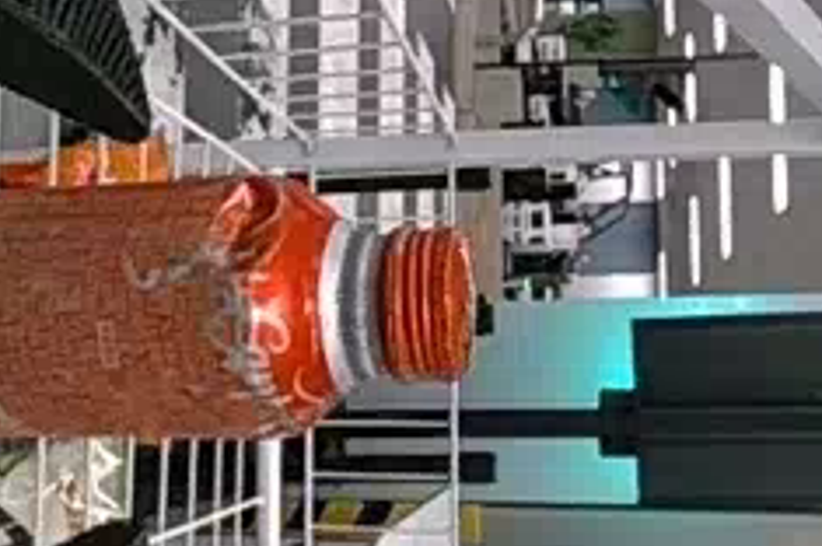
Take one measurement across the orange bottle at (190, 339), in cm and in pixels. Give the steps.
Actual span ≈ 5.9 cm
Edge pixels: (190, 183), (190, 435)
Apparent span = 435 - 183 = 252 px
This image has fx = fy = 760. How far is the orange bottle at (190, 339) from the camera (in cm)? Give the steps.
Distance from the camera = focal length × actual span / apparent span = 760 × 5.9 / 252 = 17.8 cm
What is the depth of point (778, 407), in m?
1.24
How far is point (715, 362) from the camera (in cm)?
130.2
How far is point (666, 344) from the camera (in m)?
1.33
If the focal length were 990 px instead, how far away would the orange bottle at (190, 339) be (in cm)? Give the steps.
Distance from the camera = focal length × actual span / apparent span = 990 × 5.9 / 252 = 23.2 cm
